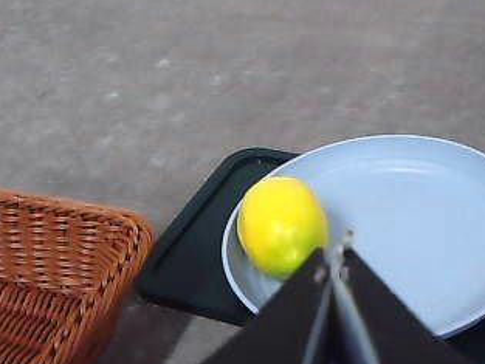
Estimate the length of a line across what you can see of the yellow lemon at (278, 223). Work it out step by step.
Actual size ≈ 5.5 cm
Opposite edges: (245, 253), (313, 194)
Apparent size = √((313 - 245)² + (253 - 194)²) = 90 px
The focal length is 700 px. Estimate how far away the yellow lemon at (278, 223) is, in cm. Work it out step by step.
Depth = focal length · actual size / apparent size = 700 · 5.5 / 90 = 42.8 cm
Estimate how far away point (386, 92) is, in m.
0.635
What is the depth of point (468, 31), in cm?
71.3
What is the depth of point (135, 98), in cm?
68.1
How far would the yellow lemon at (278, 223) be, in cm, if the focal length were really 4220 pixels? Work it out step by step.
Depth = focal length · actual size / apparent size = 4220 · 5.5 / 90 = 257.9 cm
